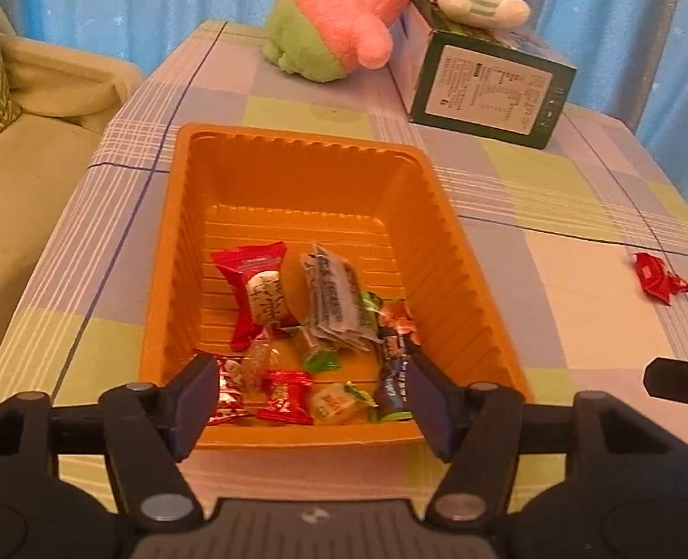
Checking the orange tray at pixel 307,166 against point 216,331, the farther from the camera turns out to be the orange tray at pixel 307,166.
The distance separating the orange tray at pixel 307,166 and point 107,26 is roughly 97.8 centimetres.
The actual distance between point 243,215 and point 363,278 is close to 11.4 centimetres.
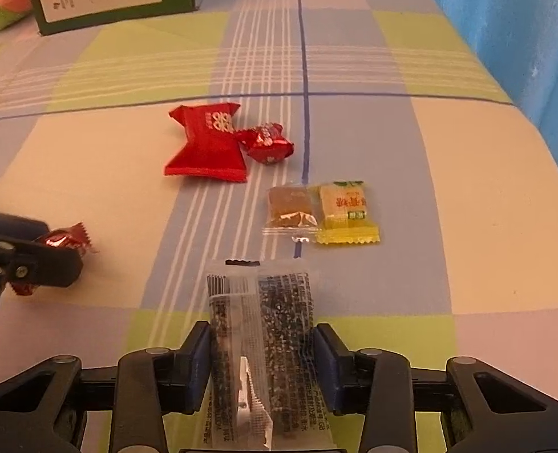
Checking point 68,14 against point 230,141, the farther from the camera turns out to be point 68,14.
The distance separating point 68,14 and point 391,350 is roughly 48.0 centimetres.
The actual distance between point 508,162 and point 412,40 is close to 17.0 centimetres.
